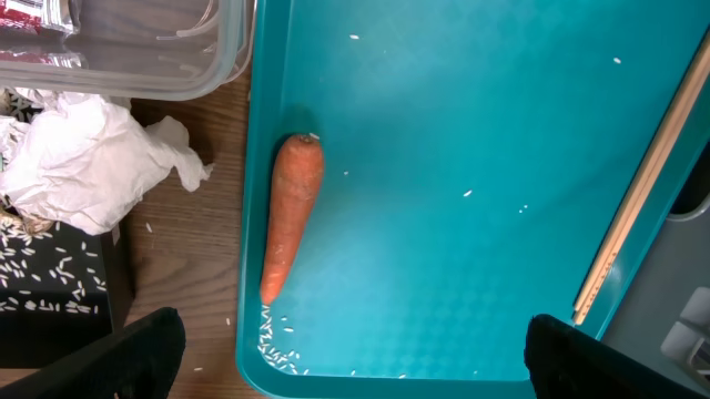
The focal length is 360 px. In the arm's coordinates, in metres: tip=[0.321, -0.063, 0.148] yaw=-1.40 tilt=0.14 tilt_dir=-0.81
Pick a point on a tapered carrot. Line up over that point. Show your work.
Tapered carrot: pixel (300, 166)
Where the gripper would land: (327, 165)
Offset right in the image ~ -0.017 m
Offset up in the image ~ 0.008 m
Image right, in the arm's axes = (cos(yaw), sin(yaw)) = (cos(-1.40), sin(-1.40)) = (0.170, -0.985)
Image up, in the arm's axes = (-sin(yaw), cos(yaw)) = (0.985, 0.170)
Move = offset right * image right + offset up * image up = -0.017 * (0.170, -0.985) + 0.008 * (0.985, 0.170) = (0.005, 0.018) m
Target = tip + move = (0.321, -0.063) + (0.005, 0.018) = (0.326, -0.045) m
Distance to move = sqrt(0.005**2 + 0.018**2) = 0.019 m
Lined up already (within 0.02 m)? 0.019 < 0.02, so yes
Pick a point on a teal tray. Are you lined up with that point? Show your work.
Teal tray: pixel (482, 105)
Where the gripper would land: (327, 165)
Offset right in the image ~ 0.099 m
Offset up in the image ~ 0.039 m
Image right, in the arm's axes = (cos(yaw), sin(yaw)) = (cos(-1.40), sin(-1.40)) = (0.170, -0.985)
Image up, in the arm's axes = (-sin(yaw), cos(yaw)) = (0.985, 0.170)
Move = offset right * image right + offset up * image up = 0.099 * (0.170, -0.985) + 0.039 * (0.985, 0.170) = (0.055, -0.091) m
Target = tip + move = (0.321, -0.063) + (0.055, -0.091) = (0.376, -0.154) m
Distance to move = sqrt(0.055**2 + (-0.091)**2) = 0.106 m
Lined up (within 0.02 m)? 0.106 >= 0.02, so no
